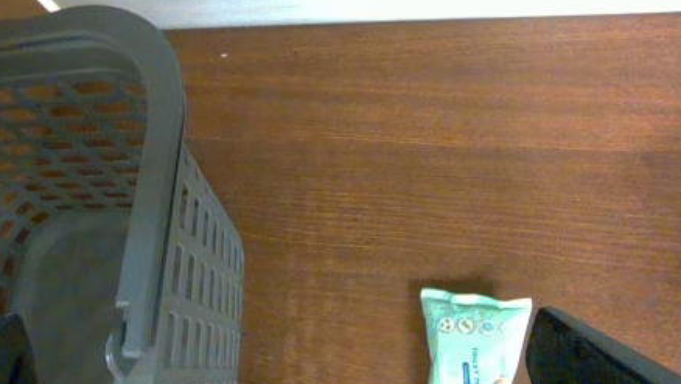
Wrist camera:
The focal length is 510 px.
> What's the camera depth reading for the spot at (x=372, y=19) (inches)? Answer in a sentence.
In camera coordinates, the spot at (x=372, y=19) has a depth of 22.4 inches.
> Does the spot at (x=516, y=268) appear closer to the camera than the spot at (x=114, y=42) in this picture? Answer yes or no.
no
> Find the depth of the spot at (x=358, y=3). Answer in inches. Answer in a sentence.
The camera is separated from the spot at (x=358, y=3) by 21.5 inches.
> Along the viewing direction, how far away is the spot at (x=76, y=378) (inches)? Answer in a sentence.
The distance between the camera and the spot at (x=76, y=378) comes out to 18.1 inches.
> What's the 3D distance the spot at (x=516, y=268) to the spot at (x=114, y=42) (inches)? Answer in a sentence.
In the real scene, the spot at (x=516, y=268) and the spot at (x=114, y=42) are separated by 14.7 inches, point to point.
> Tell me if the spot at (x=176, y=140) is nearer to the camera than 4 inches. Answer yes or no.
no
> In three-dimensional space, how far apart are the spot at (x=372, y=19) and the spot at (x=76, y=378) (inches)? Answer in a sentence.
The actual distance between the spot at (x=372, y=19) and the spot at (x=76, y=378) is close to 18.9 inches.
